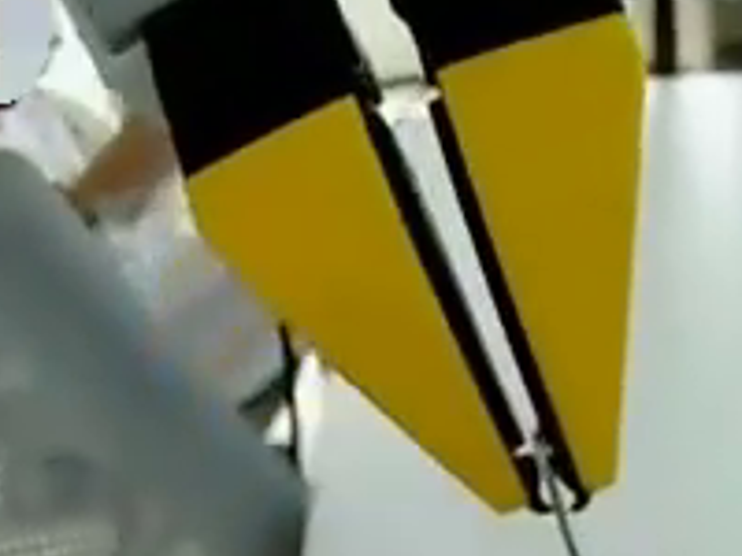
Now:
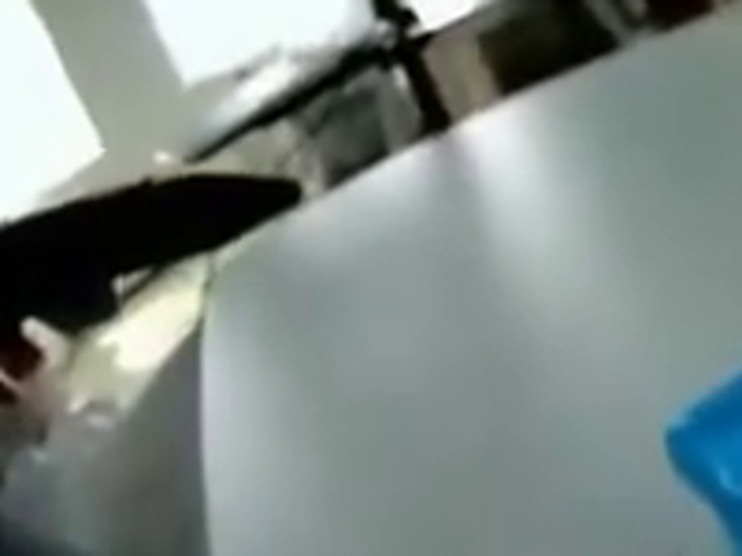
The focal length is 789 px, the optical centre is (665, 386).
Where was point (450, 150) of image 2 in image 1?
[671, 101]
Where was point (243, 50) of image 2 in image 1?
out of view
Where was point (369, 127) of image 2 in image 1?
hidden
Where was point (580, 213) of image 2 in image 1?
out of view
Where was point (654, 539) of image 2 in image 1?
out of view
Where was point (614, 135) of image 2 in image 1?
out of view
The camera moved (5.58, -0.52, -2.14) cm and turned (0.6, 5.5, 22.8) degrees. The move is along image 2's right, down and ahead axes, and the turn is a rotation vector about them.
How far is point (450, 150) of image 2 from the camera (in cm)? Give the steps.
Same point in image 1: (671, 101)
Lens distortion: too large to triangulate
Depth ≈ 67.3 cm
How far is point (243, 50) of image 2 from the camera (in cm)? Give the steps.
Same point in image 1: out of view, so can't triangulate
Depth ≈ 325.9 cm
